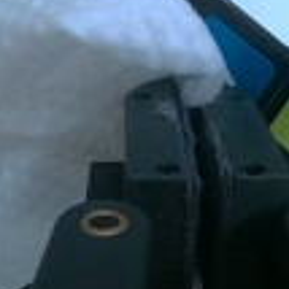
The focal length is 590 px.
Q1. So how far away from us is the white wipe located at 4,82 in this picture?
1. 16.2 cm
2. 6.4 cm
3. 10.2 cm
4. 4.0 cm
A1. 3. 10.2 cm

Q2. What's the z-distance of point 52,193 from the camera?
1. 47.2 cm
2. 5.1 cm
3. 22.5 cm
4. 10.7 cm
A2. 4. 10.7 cm

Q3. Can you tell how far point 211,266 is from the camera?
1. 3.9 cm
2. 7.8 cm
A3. 2. 7.8 cm

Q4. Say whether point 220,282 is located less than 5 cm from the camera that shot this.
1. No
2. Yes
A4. 1. No

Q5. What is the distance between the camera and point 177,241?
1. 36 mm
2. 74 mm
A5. 2. 74 mm

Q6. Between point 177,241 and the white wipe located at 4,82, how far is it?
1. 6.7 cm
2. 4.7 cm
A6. 2. 4.7 cm

